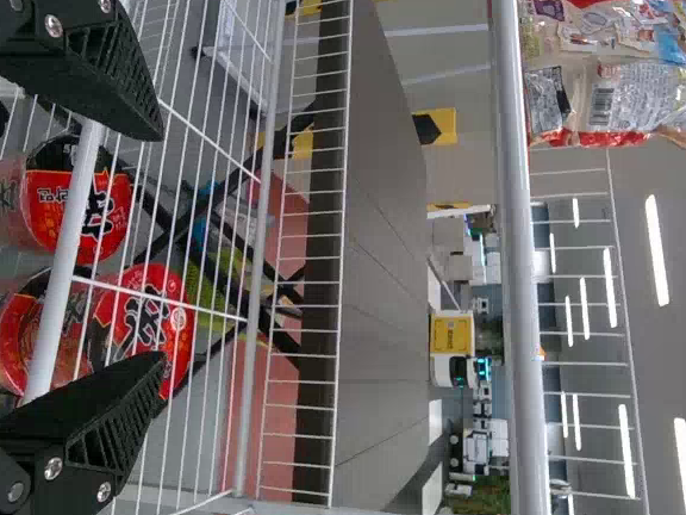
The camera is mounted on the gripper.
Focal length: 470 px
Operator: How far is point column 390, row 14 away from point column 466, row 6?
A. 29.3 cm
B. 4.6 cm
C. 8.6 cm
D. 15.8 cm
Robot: A
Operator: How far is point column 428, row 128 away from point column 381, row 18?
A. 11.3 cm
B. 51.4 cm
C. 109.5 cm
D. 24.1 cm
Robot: B
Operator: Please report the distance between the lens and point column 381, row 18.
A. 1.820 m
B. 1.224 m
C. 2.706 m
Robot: A
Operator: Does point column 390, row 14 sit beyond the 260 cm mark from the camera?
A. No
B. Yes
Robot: A
